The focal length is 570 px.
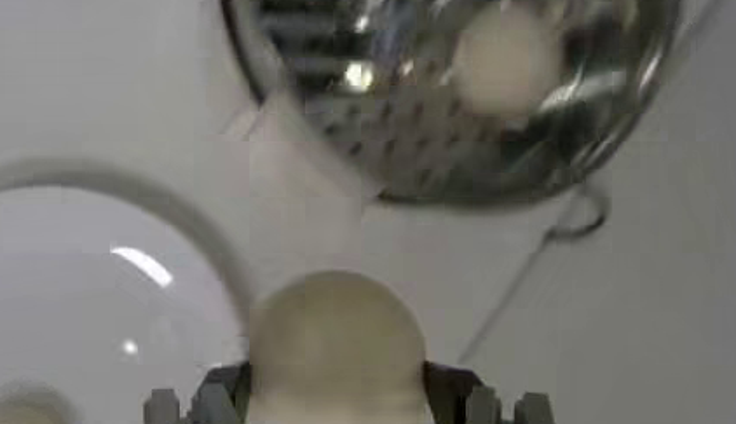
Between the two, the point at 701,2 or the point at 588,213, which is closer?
the point at 588,213

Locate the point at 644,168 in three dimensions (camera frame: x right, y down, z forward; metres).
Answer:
(0.291, -0.045, 0.639)

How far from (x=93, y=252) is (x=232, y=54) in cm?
21.1

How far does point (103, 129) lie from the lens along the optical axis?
1.530 feet

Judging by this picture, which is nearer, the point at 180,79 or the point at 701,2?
the point at 180,79

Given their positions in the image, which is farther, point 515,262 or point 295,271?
point 515,262

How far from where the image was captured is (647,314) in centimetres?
57.5

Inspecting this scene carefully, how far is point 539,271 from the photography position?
61.3cm

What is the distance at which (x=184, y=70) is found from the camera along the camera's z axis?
0.489m

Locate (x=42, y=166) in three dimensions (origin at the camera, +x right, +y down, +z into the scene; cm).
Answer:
(-26.9, -3.8, 44.9)

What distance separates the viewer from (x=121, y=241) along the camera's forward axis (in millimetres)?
475

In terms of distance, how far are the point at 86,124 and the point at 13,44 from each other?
0.081 metres

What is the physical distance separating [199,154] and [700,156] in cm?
49.2

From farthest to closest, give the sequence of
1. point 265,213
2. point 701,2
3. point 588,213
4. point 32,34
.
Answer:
point 701,2
point 588,213
point 265,213
point 32,34

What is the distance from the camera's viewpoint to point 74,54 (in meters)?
0.453

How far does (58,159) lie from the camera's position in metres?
0.453

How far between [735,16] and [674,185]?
269 millimetres

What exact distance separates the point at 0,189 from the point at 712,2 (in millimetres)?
809

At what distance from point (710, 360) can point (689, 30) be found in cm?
39.9

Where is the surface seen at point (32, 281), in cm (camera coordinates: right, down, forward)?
(-28.2, 5.8, 44.9)

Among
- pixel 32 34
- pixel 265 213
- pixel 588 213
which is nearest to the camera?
pixel 32 34

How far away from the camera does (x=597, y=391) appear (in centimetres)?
56.4

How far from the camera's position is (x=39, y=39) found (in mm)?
442
